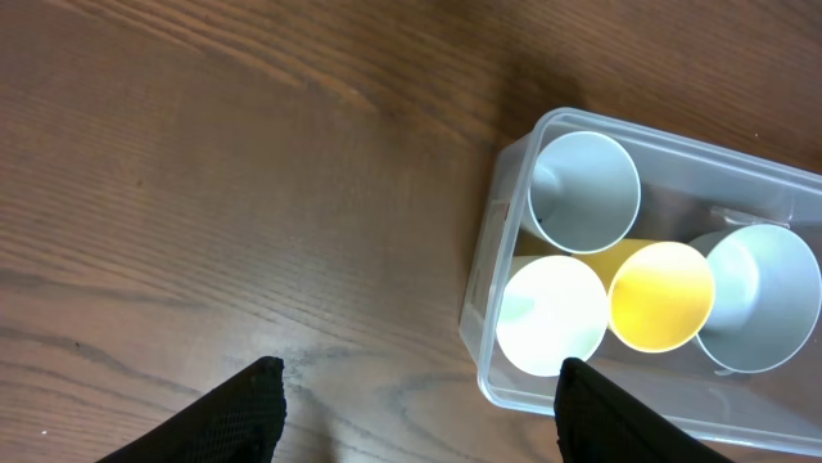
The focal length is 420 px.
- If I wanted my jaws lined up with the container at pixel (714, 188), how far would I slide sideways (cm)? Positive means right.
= +24.1
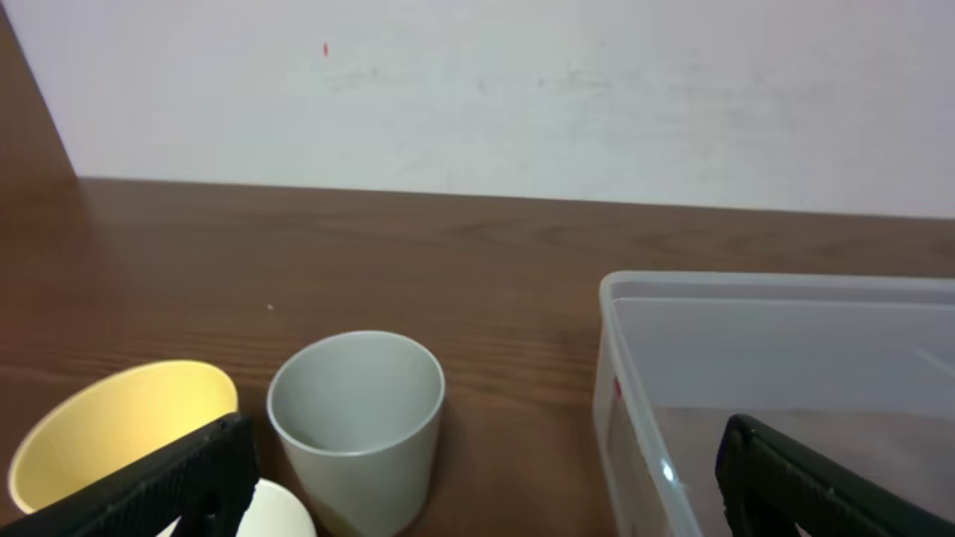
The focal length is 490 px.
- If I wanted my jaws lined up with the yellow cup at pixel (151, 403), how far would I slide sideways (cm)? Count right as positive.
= -15.8
